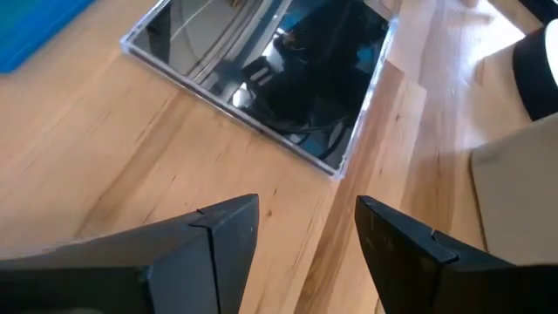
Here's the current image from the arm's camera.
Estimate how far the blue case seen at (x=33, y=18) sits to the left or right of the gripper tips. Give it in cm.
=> Probably 11.4 centimetres left.
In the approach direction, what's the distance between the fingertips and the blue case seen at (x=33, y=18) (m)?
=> It's 0.032 metres.
